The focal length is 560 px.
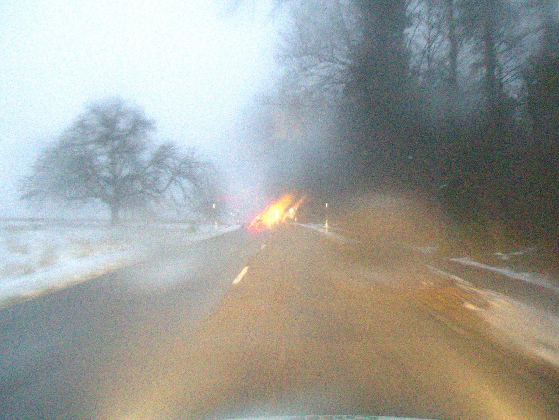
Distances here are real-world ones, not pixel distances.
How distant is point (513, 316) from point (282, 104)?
28.1 m

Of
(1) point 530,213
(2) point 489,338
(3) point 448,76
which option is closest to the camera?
(2) point 489,338

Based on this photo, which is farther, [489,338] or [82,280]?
[82,280]

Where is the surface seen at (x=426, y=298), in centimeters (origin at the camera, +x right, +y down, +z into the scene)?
(276, 159, 1051)

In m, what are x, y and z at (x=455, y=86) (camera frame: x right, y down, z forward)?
(7.95, -5.28, 25.11)

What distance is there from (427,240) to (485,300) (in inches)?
881

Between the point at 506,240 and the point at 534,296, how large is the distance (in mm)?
8227

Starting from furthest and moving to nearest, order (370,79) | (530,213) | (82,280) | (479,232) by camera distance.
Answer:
(370,79) → (479,232) → (530,213) → (82,280)

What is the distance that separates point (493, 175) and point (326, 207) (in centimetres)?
2805

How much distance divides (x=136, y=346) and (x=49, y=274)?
9216mm

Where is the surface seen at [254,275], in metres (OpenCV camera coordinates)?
(-0.62, 1.55, 13.95)

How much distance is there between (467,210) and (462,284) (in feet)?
34.6

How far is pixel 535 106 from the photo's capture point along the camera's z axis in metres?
14.8

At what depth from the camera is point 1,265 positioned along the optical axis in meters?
16.0

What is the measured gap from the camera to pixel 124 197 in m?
45.7

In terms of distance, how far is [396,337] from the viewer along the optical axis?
708cm

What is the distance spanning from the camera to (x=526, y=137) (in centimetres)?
1493

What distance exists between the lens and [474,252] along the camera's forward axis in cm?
1963

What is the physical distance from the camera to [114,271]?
49.5ft

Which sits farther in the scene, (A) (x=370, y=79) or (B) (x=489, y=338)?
(A) (x=370, y=79)

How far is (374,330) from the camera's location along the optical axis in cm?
760

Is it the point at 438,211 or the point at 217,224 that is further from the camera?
the point at 217,224

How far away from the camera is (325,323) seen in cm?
812
